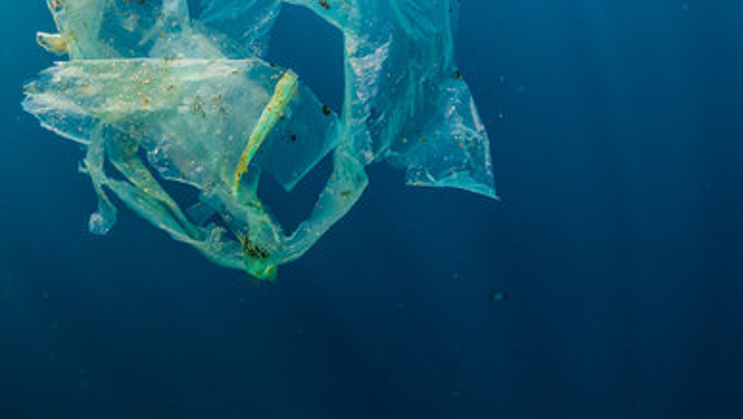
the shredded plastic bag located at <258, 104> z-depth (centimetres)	62.9
